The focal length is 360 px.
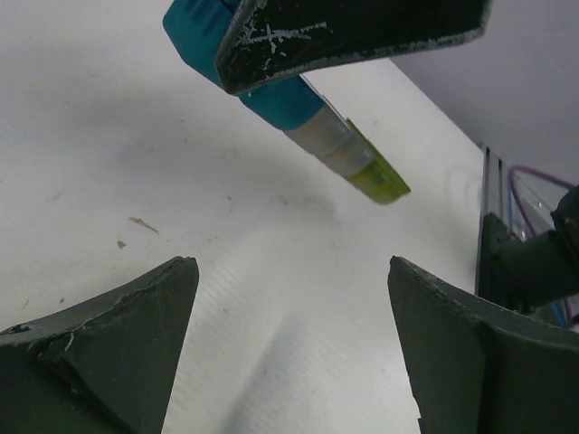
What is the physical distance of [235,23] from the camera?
9.6 cm

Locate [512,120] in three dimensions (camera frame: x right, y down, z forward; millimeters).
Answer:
(352, -158, 556)

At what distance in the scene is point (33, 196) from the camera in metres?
0.158

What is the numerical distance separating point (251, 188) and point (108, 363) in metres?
0.164

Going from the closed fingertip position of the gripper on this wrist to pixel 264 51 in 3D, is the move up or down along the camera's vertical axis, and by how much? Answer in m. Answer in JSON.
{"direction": "up", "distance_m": 0.067}

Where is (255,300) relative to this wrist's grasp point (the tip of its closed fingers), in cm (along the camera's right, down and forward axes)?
(-1.9, 2.6, 4.5)

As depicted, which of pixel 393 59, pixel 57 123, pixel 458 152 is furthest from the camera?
pixel 393 59

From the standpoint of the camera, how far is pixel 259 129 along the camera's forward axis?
10.69 inches

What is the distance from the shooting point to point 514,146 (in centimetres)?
57.6

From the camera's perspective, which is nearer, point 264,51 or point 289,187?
point 264,51

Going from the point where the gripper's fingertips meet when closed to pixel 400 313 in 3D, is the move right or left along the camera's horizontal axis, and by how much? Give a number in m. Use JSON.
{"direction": "right", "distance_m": 0.041}

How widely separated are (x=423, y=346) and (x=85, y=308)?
0.095 meters

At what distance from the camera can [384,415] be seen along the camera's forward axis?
20.1cm

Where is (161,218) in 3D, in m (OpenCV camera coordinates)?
(-0.068, -0.001, 0.188)

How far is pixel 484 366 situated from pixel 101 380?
83 millimetres

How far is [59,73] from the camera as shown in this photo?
199mm

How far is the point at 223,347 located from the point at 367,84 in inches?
14.50

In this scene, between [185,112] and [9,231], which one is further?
[185,112]

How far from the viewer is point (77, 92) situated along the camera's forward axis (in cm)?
19.9

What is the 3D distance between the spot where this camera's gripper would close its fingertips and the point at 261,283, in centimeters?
5.8

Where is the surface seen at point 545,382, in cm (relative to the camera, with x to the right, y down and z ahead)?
(4.0, 2.5, 5.5)

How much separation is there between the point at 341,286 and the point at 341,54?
0.160 meters

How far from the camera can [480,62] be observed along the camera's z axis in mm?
529

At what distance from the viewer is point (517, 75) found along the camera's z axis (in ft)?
1.706

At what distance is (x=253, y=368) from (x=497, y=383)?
0.128 metres

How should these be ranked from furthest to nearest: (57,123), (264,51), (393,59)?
(393,59)
(57,123)
(264,51)

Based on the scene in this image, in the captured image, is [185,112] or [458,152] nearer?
[185,112]
